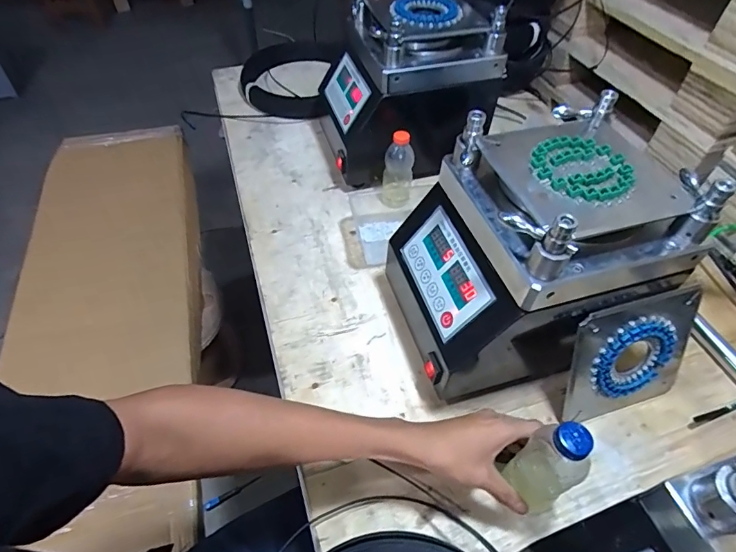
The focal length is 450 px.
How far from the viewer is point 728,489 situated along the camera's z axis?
0.286 metres

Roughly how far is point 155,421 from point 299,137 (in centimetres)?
75.3

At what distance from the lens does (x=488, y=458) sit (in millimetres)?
463

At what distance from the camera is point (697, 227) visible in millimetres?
454

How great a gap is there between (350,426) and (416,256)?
0.807ft

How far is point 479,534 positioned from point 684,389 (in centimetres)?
36.4

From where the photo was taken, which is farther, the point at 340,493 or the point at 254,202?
the point at 254,202

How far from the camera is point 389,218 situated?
2.681 feet

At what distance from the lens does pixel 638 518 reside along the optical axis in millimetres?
344

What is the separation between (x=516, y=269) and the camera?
1.454 feet

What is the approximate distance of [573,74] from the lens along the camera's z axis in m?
1.191

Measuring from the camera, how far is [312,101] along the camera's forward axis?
3.273 feet

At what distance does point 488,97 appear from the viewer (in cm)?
80.6

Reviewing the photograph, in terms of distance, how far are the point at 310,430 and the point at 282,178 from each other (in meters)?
0.598

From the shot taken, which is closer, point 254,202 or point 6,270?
point 254,202

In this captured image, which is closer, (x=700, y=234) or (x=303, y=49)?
(x=700, y=234)

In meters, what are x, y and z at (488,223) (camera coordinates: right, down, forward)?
(0.129, -0.056, 0.477)

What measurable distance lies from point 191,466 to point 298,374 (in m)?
0.257

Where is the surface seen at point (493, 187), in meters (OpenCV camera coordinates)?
(0.148, -0.104, 0.525)

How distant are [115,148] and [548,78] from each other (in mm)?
1180

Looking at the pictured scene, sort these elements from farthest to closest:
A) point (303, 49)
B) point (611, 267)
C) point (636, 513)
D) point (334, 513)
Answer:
point (303, 49), point (334, 513), point (611, 267), point (636, 513)

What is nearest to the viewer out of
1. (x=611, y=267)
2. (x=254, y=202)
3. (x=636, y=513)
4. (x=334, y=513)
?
(x=636, y=513)

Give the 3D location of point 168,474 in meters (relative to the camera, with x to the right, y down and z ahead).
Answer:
(-0.163, 0.161, 0.365)
